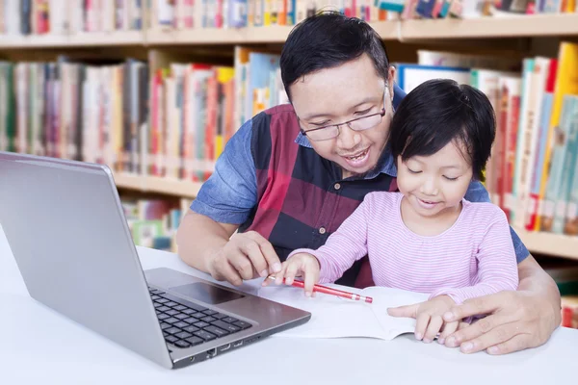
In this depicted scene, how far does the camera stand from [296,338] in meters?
0.75

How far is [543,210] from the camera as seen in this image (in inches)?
55.3

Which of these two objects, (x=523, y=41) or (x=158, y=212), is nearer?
(x=523, y=41)

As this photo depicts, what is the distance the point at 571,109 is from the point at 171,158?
1214 millimetres

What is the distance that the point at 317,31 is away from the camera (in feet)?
3.38

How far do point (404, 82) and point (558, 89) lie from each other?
32 cm

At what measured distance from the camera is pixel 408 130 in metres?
0.97

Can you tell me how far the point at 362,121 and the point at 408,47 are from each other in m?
1.02

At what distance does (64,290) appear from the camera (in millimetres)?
766

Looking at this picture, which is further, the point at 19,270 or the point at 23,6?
the point at 23,6

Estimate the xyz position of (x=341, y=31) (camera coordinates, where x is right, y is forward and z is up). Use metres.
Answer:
(0.08, 1.03, 0.25)

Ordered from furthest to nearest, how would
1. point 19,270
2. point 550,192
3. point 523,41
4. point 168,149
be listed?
point 168,149, point 523,41, point 550,192, point 19,270

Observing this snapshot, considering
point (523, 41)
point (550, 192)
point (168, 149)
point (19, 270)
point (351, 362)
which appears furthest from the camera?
point (168, 149)

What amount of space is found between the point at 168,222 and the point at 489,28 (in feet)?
4.36

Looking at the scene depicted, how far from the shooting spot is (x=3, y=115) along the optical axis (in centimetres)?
270

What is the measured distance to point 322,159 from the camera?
1220 millimetres

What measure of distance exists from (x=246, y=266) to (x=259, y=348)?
21cm

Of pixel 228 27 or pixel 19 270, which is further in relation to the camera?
pixel 228 27

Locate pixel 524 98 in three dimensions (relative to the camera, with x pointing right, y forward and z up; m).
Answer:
(0.50, 1.42, 0.20)

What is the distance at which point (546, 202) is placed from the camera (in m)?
1.40

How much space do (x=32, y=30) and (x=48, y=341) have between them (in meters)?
2.10

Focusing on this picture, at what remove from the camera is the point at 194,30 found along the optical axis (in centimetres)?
196

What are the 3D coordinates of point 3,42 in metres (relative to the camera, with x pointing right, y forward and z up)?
(-1.11, 2.59, 0.58)
